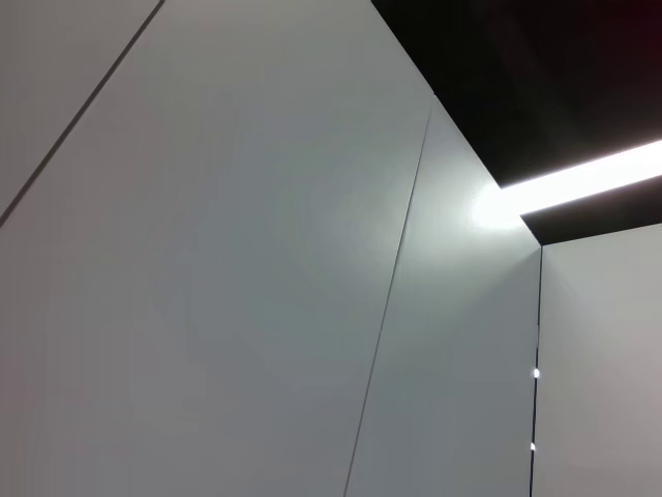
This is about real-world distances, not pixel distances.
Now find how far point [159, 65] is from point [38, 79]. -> The estimated distance from point [159, 65] to point [38, 79] is 119 mm.
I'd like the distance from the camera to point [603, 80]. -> In this image, the depth of point [603, 80] is roughly 2663 mm.
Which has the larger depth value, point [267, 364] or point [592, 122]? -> Of point [267, 364] and point [592, 122], the more remote from the camera is point [592, 122].
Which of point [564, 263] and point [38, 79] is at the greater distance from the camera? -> Of point [564, 263] and point [38, 79], the more distant from the viewpoint is point [564, 263].
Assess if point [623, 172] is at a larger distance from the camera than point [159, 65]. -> Yes.
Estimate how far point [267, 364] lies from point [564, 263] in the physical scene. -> As the crow flies, point [564, 263] to point [267, 364] is 747 mm.
